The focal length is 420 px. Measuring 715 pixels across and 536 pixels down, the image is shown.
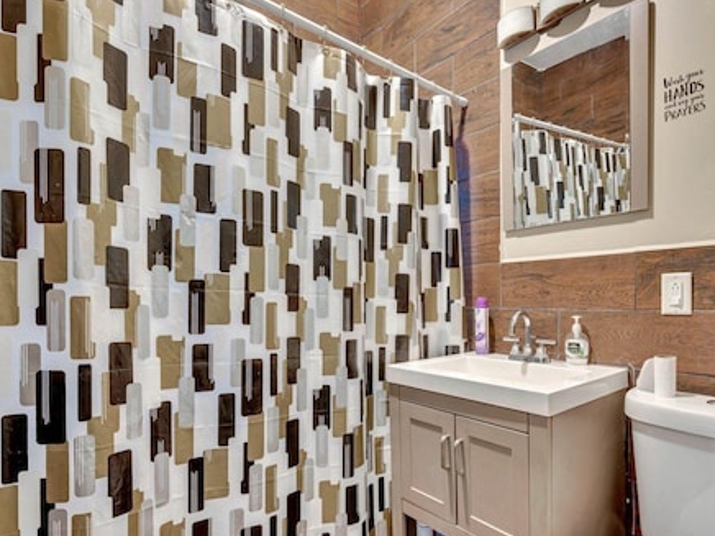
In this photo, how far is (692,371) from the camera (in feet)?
3.57

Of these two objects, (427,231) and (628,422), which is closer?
(628,422)

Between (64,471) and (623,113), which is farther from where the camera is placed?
(623,113)

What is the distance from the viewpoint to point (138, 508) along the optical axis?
1.08 metres

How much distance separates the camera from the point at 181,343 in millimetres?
1144

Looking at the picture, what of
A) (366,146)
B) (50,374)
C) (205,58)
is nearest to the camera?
(50,374)

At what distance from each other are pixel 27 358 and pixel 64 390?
0.10 metres

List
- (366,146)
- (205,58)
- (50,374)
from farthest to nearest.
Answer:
1. (366,146)
2. (205,58)
3. (50,374)

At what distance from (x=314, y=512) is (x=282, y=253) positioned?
838 mm

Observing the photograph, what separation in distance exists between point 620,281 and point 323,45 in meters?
1.23

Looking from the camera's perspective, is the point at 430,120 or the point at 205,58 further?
the point at 430,120

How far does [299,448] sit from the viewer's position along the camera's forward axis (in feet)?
4.42

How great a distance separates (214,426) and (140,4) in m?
1.10

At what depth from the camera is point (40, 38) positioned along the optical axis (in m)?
0.97

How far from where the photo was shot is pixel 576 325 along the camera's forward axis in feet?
4.39

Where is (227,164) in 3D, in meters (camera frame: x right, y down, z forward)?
(-0.35, -0.29, 1.22)

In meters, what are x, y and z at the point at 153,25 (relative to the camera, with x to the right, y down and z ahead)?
(-0.50, -0.61, 1.12)

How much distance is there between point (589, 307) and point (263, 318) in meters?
1.04

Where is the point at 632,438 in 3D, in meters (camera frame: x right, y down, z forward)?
(0.79, 0.49, 1.14)

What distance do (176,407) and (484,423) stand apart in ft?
2.71

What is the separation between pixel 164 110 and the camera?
1.14 m

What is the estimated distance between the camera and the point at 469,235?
5.83 feet

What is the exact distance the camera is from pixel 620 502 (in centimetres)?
121
